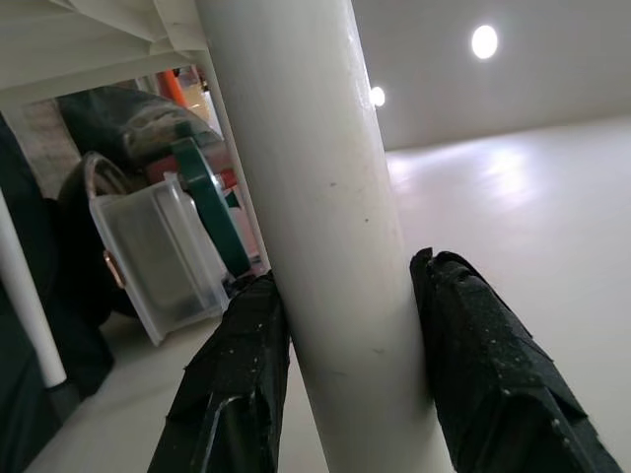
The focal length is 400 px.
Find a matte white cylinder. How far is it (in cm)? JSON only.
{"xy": [288, 58], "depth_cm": 6.9}
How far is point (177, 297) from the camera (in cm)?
80.9
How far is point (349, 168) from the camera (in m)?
0.073
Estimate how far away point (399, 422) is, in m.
0.081
